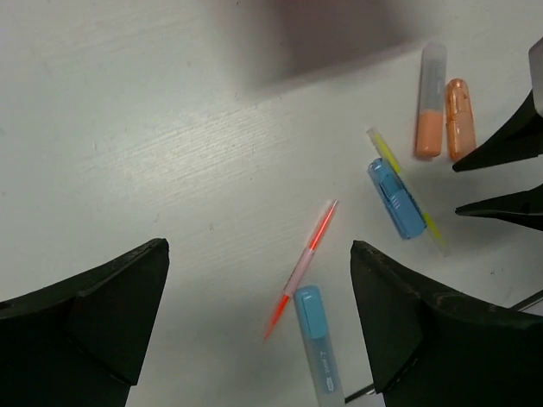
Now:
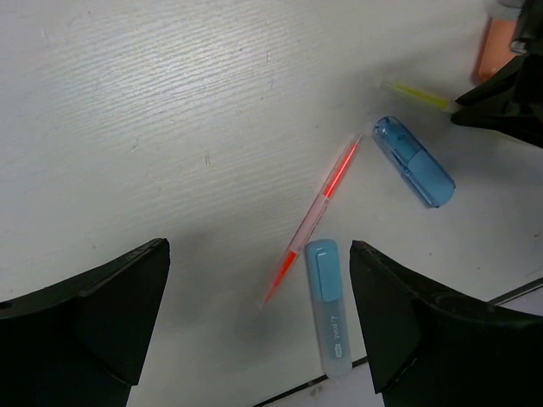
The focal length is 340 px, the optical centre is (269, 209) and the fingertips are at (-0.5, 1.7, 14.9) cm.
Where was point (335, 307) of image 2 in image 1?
[323, 344]
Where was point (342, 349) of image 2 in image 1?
[333, 383]
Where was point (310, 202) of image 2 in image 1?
[298, 254]
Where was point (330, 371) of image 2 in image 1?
[325, 405]
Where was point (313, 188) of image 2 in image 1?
[299, 243]
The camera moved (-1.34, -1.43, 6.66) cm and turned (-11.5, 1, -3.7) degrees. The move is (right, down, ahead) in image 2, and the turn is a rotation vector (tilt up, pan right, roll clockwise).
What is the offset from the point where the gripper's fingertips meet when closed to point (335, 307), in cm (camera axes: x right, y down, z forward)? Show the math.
Match in image 1: (323, 344)
Lens distortion: small
Without the rotation = (323, 344) rotated by (11.5, -1, 3.7) degrees = (308, 272)
Disparity in y = 272 - 307 = -35 px
Pixels from centre = 272 - 209 = 63 px
Depth = (focal length * move down - pixels from centre * move ahead) / disparity = (340 * (-1.43) - 63 * 6.66) / (-35) = (-486.2 - 419.58) / (-35) = -905.78 / (-35) = 25.9 cm
Right of the camera = (x - centre x) * depth / focal length = (335 - 269) * 25.9 / 340 = 5.0 cm
Down from the camera = (y - centre y) * depth / focal length = (307 - 209) * 25.9 / 340 = 7.5 cm
Offset = (right, down, depth) - fingertips = (5.0, 7.5, 25.9) - (-0.5, 1.7, 14.9) = (5.5, 5.8, 11.0) cm
Between the fingers? no
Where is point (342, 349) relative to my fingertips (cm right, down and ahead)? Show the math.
Match in image 1: (333, 383)
Lens distortion: small
Without the rotation = (333, 383) rotated by (11.5, -1, 3.7) degrees = (314, 307)
Disparity in y = 307 - 349 = -42 px
Pixels from centre = 307 - 209 = 98 px
Depth = (focal length * move down - pixels from centre * move ahead) / disparity = (340 * (-1.43) - 98 * 6.66) / (-42) = (-486.2 - 652.68) / (-42) = -1138.88 / (-42) = 27.1 cm
Right of the camera = (x - centre x) * depth / focal length = (342 - 269) * 27.1 / 340 = 5.8 cm
Down from the camera = (y - centre y) * depth / focal length = (349 - 209) * 27.1 / 340 = 11.2 cm
Offset = (right, down, depth) - fingertips = (5.8, 11.2, 27.1) - (-0.5, 1.7, 14.9) = (6.3, 9.5, 12.2) cm
Between the fingers? no
